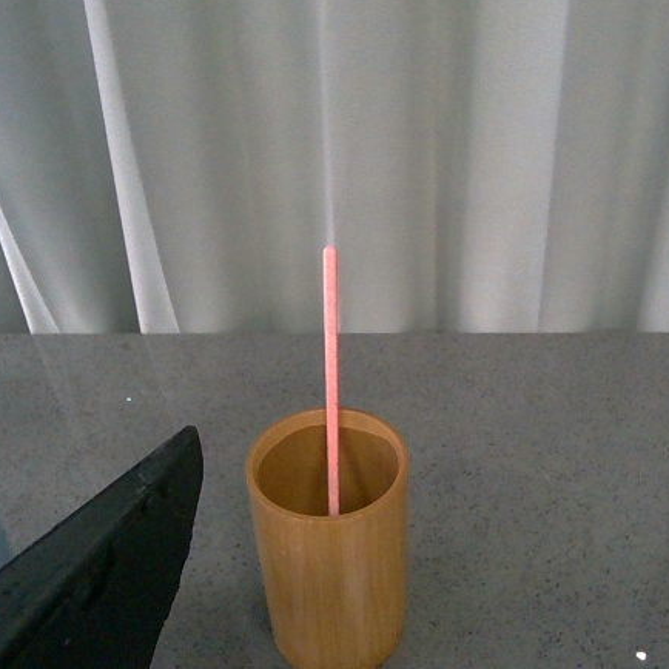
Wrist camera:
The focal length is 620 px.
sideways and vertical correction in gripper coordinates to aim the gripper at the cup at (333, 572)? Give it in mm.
To center the cup at (333, 572) on the tool axis, the gripper moves 35 millimetres to the left and 188 millimetres down.

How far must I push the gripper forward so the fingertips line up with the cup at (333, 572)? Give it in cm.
11.5 centimetres along the approach axis.

